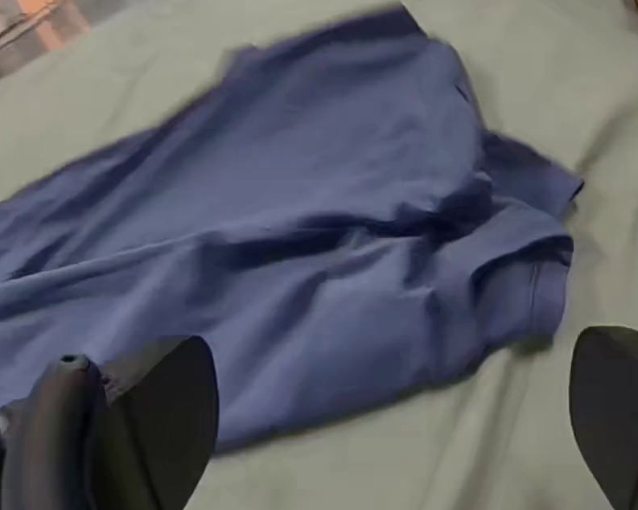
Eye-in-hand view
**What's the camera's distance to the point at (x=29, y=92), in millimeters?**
797

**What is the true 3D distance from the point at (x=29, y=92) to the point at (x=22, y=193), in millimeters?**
485

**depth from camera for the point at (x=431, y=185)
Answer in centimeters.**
24.6

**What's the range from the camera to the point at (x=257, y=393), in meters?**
0.221

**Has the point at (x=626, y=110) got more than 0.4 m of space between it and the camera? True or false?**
false

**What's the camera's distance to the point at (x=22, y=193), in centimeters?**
46.8

